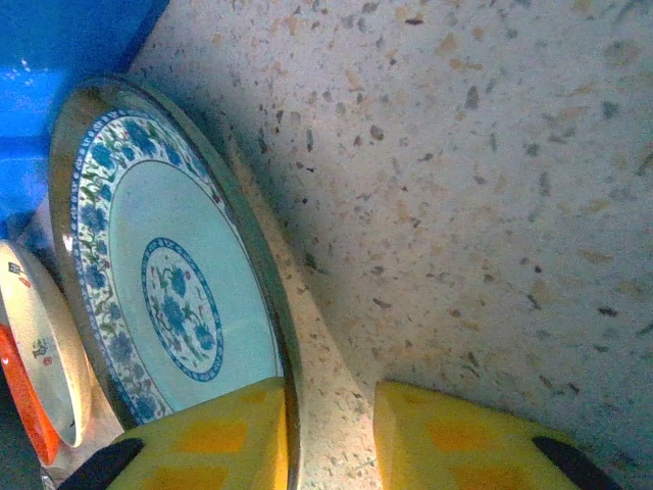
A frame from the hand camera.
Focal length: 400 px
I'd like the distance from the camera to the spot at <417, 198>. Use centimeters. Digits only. 7.3
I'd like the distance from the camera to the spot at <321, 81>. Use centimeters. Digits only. 8.1
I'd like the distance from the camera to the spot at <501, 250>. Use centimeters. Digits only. 6.5
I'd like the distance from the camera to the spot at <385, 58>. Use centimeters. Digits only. 7.1
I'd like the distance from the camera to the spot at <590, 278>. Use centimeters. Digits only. 5.8
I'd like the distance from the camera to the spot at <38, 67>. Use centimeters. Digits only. 11.5
